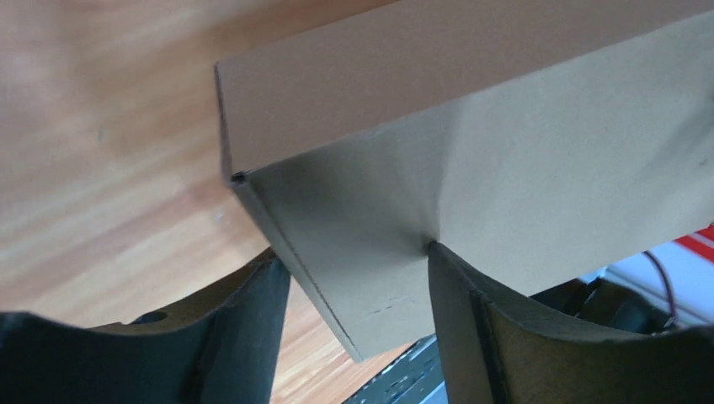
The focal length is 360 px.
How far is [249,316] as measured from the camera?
9.1 centimetres

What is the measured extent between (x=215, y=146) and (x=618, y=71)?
164 millimetres

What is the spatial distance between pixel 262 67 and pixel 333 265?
0.237 feet

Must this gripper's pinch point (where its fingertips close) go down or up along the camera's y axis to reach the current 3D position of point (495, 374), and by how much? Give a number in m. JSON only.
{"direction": "down", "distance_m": 0.018}

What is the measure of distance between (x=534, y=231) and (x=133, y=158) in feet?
0.58

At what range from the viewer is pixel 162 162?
0.16 m

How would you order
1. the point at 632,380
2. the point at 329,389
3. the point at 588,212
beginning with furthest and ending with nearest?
1. the point at 329,389
2. the point at 588,212
3. the point at 632,380

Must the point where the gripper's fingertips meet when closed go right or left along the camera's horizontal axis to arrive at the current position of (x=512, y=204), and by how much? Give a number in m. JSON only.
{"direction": "right", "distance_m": 0.059}

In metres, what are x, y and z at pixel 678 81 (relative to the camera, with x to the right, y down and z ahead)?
(0.106, -0.042, 0.122)

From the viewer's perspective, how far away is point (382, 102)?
102 mm

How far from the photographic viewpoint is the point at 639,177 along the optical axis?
0.513ft

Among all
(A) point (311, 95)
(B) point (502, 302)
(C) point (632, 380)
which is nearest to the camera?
(C) point (632, 380)

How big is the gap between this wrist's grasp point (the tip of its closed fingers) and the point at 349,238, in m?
0.03

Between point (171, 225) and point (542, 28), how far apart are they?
0.18 m

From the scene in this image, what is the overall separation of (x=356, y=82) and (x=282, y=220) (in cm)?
4.7

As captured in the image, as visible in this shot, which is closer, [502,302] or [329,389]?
[502,302]

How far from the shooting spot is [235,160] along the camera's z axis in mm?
95

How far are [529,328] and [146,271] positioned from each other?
181 mm

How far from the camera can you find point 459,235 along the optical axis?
0.470 feet

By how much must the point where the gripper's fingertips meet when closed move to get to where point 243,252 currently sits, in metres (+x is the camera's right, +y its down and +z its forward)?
(-0.068, 0.010, 0.061)

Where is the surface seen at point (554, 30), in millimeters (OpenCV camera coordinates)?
(59, -54, 112)

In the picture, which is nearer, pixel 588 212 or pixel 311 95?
pixel 311 95

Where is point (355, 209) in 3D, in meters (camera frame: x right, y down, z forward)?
(-0.002, 0.001, 0.115)

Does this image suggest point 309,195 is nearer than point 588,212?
Yes

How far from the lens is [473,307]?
9.0 centimetres

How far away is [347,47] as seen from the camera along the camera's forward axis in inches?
4.83

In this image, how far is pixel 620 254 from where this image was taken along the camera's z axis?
20.7 cm
